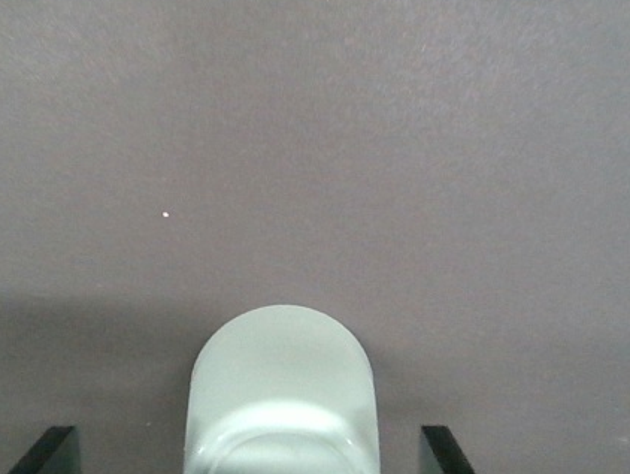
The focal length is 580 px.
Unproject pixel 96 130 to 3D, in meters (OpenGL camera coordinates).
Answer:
(-0.088, 0.042, -0.226)

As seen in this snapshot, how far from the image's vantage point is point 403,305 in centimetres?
24.1

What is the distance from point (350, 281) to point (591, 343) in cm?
10.5

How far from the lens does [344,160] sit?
9.21 inches

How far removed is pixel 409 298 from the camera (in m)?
0.241

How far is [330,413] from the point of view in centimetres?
14.9

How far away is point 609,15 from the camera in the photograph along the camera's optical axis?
23.7cm

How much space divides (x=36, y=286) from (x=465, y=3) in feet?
0.677

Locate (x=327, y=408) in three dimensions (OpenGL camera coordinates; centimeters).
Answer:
(0.3, -4.5, -15.0)

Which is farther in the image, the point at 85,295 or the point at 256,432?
the point at 85,295

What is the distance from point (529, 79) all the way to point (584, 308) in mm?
97

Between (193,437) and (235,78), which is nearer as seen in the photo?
(193,437)

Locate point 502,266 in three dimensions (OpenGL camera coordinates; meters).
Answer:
(0.077, -0.012, -0.242)

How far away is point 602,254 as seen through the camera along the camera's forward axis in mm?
245

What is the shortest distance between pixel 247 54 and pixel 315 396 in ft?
0.454

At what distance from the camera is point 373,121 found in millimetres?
234

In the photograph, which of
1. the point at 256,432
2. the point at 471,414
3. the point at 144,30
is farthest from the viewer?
the point at 471,414

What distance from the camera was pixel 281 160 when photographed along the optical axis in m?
0.232

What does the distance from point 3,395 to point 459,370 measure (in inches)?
7.53

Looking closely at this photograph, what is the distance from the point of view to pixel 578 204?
0.242m

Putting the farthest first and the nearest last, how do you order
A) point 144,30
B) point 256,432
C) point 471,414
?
point 471,414 → point 144,30 → point 256,432

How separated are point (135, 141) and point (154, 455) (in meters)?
0.131

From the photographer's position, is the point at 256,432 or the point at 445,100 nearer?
the point at 256,432
